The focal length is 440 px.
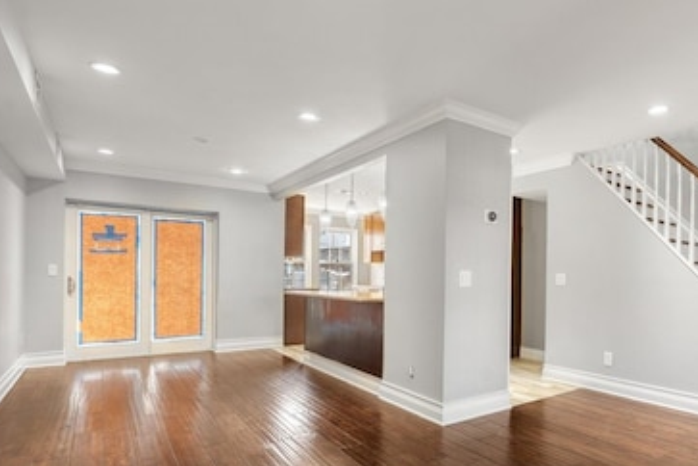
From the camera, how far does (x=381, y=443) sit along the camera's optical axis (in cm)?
300

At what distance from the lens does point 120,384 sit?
5143mm

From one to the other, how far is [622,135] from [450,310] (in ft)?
8.28

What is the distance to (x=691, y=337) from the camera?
3321mm

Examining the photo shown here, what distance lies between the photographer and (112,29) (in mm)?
3030

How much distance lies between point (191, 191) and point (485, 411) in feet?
17.6

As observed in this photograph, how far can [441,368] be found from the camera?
3413mm

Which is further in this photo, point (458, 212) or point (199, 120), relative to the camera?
point (199, 120)

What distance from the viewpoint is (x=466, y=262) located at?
11.9 ft

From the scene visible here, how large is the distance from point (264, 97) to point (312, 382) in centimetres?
297

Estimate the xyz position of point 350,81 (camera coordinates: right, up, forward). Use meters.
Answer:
(0.08, 1.06, 3.38)

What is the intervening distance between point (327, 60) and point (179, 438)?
9.32ft

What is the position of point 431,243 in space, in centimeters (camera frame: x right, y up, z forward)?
(75, -11, 367)

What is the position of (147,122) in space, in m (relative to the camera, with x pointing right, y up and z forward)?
(-1.78, 0.98, 4.77)

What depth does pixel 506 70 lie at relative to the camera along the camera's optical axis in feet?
9.69

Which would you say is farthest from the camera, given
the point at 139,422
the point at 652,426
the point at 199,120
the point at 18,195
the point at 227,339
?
the point at 227,339

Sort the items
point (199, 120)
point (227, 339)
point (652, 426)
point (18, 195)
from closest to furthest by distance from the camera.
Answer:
point (652, 426) < point (199, 120) < point (18, 195) < point (227, 339)

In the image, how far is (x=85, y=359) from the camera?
6.53 m

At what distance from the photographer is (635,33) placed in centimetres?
238

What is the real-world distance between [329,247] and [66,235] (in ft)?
15.2

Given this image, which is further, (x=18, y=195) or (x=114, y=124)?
(x=18, y=195)

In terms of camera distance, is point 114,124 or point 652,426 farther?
point 114,124

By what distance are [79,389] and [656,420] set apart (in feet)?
18.2
